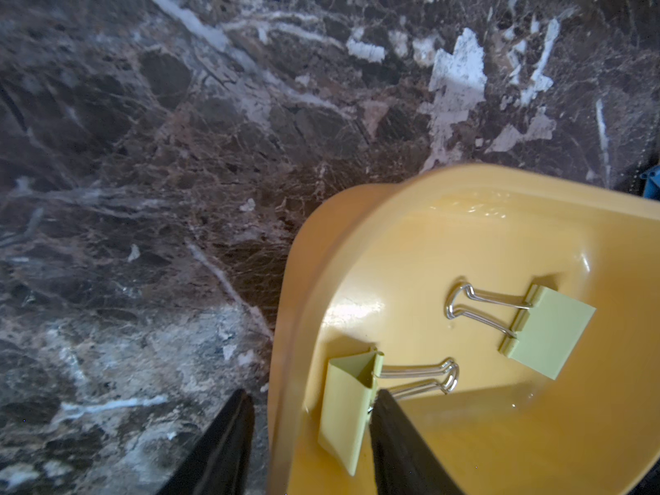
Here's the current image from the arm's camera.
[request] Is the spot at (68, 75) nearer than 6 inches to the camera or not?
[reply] Yep.
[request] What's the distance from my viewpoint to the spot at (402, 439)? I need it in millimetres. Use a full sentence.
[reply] The range from the camera to the spot at (402, 439) is 72 millimetres.
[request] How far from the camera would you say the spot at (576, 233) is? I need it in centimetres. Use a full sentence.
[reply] The distance from the camera to the spot at (576, 233) is 19.0 centimetres.
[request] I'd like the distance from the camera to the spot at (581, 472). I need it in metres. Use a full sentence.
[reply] From where the picture was taken, the spot at (581, 472) is about 0.184 metres away.
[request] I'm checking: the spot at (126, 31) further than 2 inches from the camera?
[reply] Yep.
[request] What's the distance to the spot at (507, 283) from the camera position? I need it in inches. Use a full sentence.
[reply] From the viewpoint of this photo, the spot at (507, 283) is 7.2 inches away.
